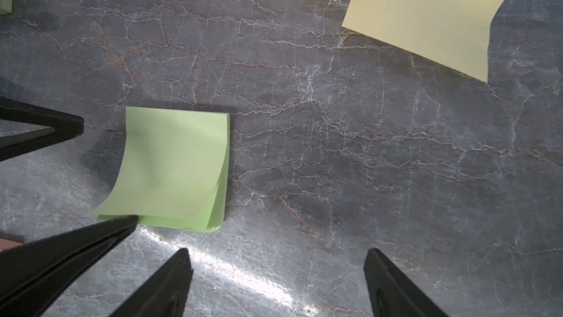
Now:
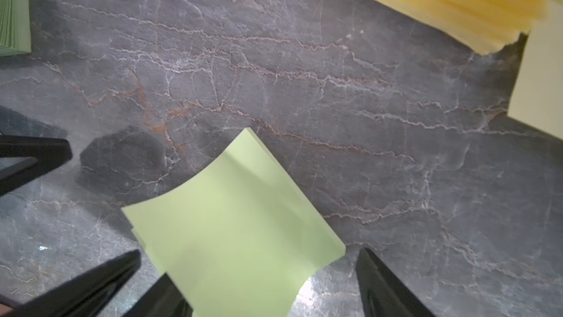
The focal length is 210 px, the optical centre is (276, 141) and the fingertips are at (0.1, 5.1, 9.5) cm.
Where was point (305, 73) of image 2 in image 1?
[227, 17]
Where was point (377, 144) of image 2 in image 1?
[277, 60]
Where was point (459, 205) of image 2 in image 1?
[331, 96]
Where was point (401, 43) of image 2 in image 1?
out of view
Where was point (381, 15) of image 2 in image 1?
out of view
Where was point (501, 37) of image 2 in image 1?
out of view
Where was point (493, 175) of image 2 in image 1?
[349, 74]
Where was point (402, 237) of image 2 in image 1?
[297, 122]
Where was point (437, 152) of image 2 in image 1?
[315, 63]
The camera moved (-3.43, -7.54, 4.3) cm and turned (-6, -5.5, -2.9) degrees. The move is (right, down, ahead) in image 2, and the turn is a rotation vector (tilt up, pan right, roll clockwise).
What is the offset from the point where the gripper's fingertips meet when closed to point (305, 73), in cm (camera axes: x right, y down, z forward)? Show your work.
In image 1: (227, 17)
Lens distortion: small, but non-square pixels can throw off triangulation
Depth by eye: about 11.6 cm
Right of the camera: about 1.6 cm
Down from the camera: about -3.5 cm
From the fingertips = (right, down, depth) - fingertips = (1.6, -3.5, 11.6) - (0.1, 5.1, 9.5) = (1.5, -8.6, 2.1) cm
Between the fingers? no
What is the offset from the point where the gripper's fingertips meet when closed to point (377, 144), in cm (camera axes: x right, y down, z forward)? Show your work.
In image 1: (277, 60)
Lens distortion: small
With the camera's turn undone = (277, 60) rotated by (6, 5.5, 2.9) degrees = (303, 34)
Shift in y = 34 - 144 = -110 px
Pixels from centre = 34 - 141 = -107 px
Depth = (focal length * move down - pixels from centre * move ahead) / shift = (210 * (-7.54) - (-107) * 4.3) / (-110) = (-1583.4 - (-460.1)) / (-110) = -1123.3 / (-110) = 10.2 cm
Right of the camera = (x - centre x) * depth / focal length = (377 - 276) * 10.2 / 210 = 4.9 cm
Down from the camera = (y - centre y) * depth / focal length = (144 - 141) * 10.2 / 210 = 0.1 cm
From the fingertips = (right, down, depth) - fingertips = (4.9, 0.1, 10.2) - (0.1, 5.1, 9.5) = (4.8, -5.0, 0.7) cm
Between the fingers? no
